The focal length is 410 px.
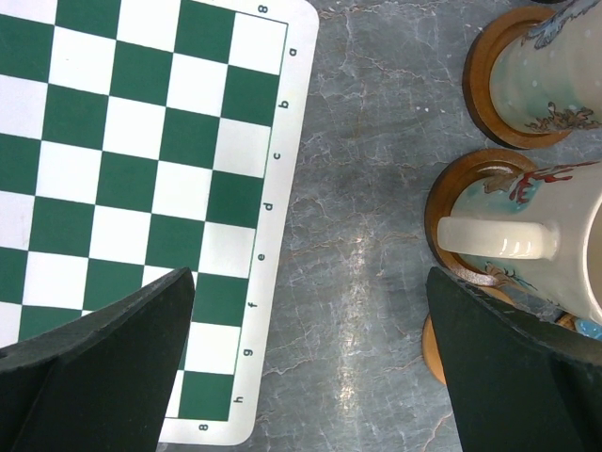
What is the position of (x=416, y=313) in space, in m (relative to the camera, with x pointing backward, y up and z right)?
(-0.326, -0.070, 0.093)

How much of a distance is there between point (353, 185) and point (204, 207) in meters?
0.111

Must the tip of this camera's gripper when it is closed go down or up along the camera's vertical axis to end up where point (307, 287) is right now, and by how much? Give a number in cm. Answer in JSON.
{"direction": "down", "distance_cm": 2.8}

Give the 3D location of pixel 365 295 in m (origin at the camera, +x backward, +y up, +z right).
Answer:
(-0.318, -0.054, 0.051)

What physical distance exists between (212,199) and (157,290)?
178 mm

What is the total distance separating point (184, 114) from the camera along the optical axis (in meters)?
0.285

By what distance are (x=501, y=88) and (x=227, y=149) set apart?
204 mm

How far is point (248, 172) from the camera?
29.5 cm

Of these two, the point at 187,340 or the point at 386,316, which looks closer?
the point at 187,340

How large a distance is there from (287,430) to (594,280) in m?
0.242

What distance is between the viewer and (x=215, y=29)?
0.283m

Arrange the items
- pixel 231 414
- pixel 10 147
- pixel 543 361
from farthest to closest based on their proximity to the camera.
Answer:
pixel 231 414 → pixel 10 147 → pixel 543 361

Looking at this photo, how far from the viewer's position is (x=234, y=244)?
29.8 cm

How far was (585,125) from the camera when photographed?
251mm

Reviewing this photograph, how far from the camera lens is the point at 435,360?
324 millimetres

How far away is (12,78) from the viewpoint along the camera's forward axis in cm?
26.7

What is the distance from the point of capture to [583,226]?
17.7 cm

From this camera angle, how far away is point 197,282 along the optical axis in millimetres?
296

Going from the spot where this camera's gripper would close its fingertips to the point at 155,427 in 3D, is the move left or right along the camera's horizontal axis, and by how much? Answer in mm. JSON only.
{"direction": "left", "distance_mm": 44}

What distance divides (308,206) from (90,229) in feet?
0.499

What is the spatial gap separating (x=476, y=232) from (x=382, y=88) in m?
0.156

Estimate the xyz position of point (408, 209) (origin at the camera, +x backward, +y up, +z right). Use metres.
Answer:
(-0.317, 0.013, 0.084)

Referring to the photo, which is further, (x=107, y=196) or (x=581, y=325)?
(x=581, y=325)

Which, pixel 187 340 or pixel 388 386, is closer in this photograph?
pixel 187 340

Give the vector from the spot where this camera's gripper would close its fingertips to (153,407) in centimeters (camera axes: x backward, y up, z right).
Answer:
(3.6, -3.1, -4.4)

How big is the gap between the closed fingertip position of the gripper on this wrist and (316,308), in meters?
0.169

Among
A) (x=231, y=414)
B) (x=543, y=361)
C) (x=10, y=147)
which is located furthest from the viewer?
(x=231, y=414)
